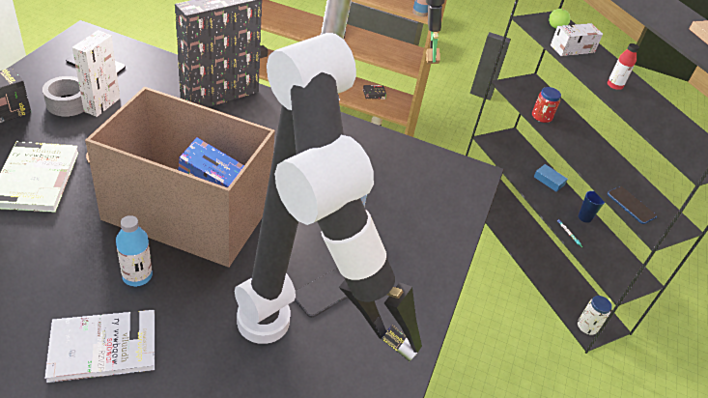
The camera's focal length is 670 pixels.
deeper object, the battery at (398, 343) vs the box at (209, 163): The box
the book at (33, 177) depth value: 1.46 m
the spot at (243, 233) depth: 1.40 m
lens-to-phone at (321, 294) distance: 1.35 m
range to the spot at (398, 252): 1.47 m
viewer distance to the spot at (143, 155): 1.50 m
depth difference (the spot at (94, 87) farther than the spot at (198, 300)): 0.29 m
